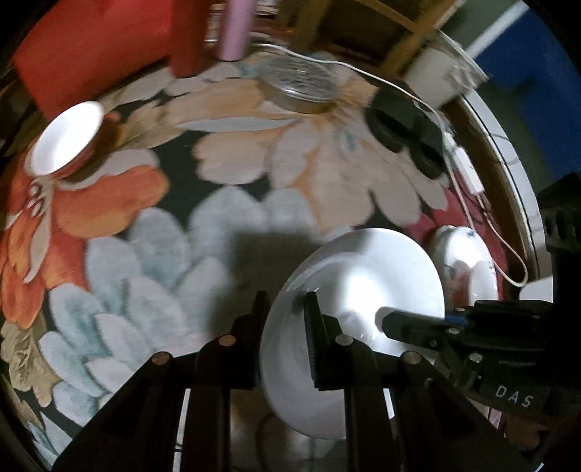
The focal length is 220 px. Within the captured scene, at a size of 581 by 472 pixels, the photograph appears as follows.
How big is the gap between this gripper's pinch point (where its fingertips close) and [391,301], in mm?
67

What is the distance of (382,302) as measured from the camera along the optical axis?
5.32 inches

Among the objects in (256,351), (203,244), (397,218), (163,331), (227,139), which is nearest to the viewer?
(256,351)

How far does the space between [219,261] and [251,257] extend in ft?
0.104

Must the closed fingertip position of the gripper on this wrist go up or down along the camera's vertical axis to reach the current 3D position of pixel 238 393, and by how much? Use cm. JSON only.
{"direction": "down", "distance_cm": 11.0}

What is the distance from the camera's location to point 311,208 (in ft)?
0.839

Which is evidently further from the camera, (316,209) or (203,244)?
(316,209)

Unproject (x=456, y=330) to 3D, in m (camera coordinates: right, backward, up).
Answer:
(0.090, -0.089, -0.048)

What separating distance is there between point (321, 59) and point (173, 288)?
545 mm

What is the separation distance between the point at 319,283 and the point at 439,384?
93mm

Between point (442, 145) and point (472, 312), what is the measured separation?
0.410 meters

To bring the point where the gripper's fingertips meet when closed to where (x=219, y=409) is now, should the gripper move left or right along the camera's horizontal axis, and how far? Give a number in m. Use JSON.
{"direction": "left", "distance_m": 0.019}

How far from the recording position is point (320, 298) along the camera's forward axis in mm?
137

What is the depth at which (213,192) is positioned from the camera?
0.735 ft

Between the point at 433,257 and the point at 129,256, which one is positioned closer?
the point at 129,256

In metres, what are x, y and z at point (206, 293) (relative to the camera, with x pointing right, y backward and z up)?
(-0.077, -0.195, -0.048)

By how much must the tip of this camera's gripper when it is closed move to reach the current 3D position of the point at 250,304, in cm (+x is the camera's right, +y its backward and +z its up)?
(-3.7, -7.5, -2.4)

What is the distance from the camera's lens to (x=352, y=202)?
0.914ft

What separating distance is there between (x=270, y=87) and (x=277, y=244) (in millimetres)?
229

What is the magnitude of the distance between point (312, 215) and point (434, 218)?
245 mm

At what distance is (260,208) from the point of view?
23.6 centimetres

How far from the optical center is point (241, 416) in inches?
6.54

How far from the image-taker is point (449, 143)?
1.414 feet

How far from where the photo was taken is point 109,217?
179mm

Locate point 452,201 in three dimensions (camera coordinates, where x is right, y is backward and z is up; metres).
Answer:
(0.348, -0.379, 0.086)

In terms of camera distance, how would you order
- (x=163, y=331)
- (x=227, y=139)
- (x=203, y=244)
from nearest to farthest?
(x=163, y=331) → (x=203, y=244) → (x=227, y=139)

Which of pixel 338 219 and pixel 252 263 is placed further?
pixel 338 219
